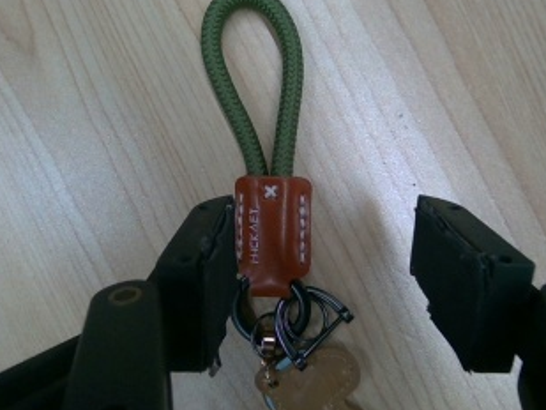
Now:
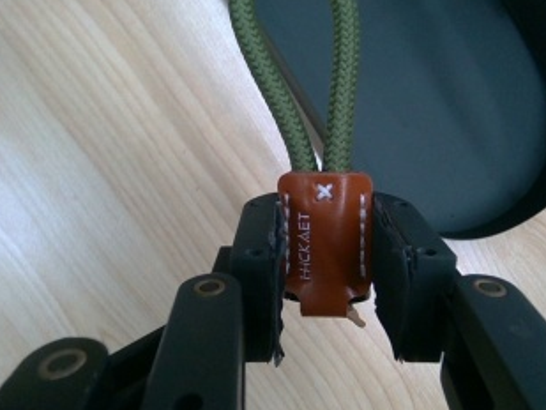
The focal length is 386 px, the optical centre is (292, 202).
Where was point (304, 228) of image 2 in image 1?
moved
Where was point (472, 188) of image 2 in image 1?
out of view
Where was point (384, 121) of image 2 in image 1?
out of view
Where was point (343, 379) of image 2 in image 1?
out of view
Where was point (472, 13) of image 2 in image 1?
out of view
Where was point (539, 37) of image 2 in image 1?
out of view
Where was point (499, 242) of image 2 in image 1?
out of view
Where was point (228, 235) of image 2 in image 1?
hidden
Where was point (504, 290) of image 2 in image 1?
on the gripper
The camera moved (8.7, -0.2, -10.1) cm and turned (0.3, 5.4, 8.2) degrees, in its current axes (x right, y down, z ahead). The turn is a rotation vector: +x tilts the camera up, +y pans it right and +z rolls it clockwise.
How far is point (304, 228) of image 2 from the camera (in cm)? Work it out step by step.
Match in image 1: it moved, so can't triangulate
Estimated depth ≈ 9.2 cm
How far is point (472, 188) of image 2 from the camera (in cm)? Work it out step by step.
Match in image 1: out of view, so can't triangulate
Estimated depth ≈ 24.9 cm
